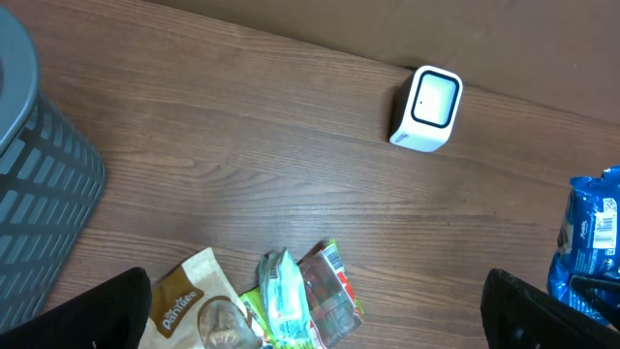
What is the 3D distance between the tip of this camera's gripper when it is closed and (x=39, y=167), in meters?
0.297

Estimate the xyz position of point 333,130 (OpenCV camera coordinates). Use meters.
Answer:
(0.039, -0.079, 0.549)

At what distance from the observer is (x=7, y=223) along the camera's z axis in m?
0.260

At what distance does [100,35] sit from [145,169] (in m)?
0.232

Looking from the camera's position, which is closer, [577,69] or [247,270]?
[247,270]

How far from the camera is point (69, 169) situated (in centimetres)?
31.9

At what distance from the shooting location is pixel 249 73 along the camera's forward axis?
0.537 meters

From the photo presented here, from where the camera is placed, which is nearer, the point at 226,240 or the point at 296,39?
the point at 226,240

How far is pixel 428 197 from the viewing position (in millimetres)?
563

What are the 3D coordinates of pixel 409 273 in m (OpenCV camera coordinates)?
(0.164, 0.164, 0.526)

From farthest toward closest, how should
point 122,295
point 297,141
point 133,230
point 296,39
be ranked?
1. point 296,39
2. point 297,141
3. point 133,230
4. point 122,295

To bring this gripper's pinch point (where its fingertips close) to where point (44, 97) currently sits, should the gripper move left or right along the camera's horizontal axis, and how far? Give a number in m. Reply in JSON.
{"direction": "left", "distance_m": 0.235}

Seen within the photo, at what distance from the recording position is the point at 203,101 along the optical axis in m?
0.509

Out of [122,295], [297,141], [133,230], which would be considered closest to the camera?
[122,295]

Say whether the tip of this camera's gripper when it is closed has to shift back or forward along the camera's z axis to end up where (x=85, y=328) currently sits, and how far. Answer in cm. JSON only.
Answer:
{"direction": "back", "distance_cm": 2.5}

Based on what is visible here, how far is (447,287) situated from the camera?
1.758 ft

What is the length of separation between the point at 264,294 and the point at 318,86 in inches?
13.95

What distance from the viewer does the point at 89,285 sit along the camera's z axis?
423 mm

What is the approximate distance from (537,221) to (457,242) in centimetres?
18.7

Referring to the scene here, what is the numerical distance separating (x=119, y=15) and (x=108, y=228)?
1.129 feet

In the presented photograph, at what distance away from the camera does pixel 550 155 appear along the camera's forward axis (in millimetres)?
645

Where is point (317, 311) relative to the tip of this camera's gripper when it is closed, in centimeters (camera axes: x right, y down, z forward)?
(0.9, 15.8, 34.8)

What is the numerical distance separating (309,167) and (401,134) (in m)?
0.164

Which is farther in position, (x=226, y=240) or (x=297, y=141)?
(x=297, y=141)

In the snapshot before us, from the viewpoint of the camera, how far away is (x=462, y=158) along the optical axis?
59.6 centimetres

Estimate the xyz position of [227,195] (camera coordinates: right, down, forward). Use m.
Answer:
(-0.130, 0.030, 0.487)

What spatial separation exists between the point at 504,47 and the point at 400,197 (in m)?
0.308
